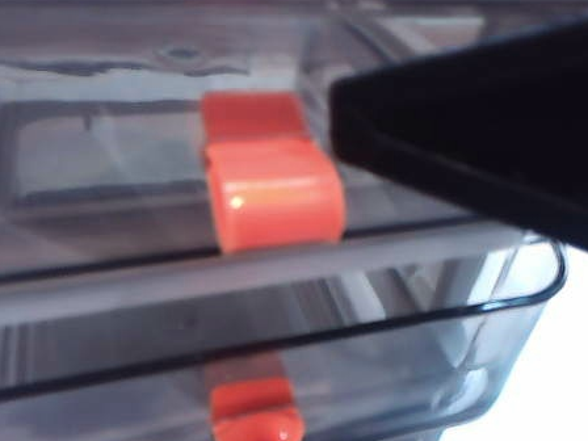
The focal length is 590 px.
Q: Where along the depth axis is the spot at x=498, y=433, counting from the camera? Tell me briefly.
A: Looking through the camera, the spot at x=498, y=433 is about 201 millimeters away.
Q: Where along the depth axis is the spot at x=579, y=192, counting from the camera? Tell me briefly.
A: Looking through the camera, the spot at x=579, y=192 is about 64 millimeters away.
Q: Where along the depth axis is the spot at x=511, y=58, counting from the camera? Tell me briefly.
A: Looking through the camera, the spot at x=511, y=58 is about 68 millimeters away.
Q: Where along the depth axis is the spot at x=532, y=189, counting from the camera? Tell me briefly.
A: Looking through the camera, the spot at x=532, y=189 is about 66 millimeters away.
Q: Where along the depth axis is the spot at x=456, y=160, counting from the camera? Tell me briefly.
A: Looking through the camera, the spot at x=456, y=160 is about 70 millimeters away.
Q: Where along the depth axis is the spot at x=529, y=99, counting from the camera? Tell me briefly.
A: Looking through the camera, the spot at x=529, y=99 is about 68 millimeters away.
